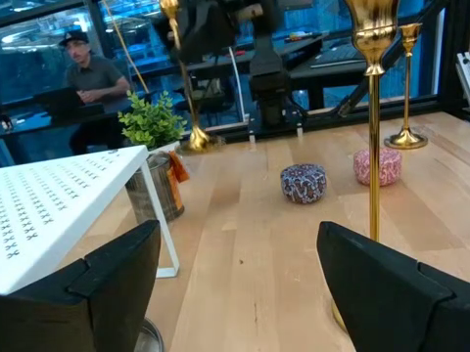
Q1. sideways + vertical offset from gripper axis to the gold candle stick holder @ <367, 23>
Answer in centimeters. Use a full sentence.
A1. The in-plane displacement from the gripper axis to the gold candle stick holder @ <367, 23> amounts to 8.6 centimeters right and 7.9 centimeters up.

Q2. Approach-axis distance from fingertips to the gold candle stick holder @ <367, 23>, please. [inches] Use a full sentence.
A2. Along the tool axis, the gold candle stick holder @ <367, 23> sits beyond the tool tip by 4.5 inches.

